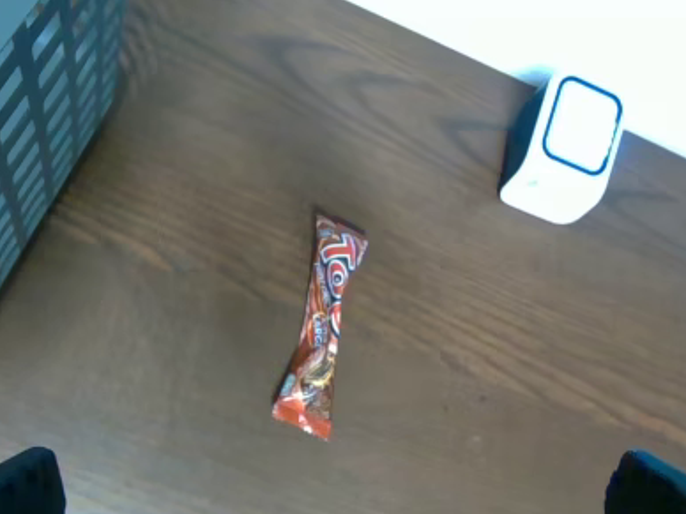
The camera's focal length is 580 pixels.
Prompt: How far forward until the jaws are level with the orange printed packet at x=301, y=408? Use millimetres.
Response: 295 millimetres in the pointing direction.

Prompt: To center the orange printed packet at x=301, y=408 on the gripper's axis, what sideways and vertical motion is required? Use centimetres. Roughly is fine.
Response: The gripper should go 2 centimetres to the left and 22 centimetres down.

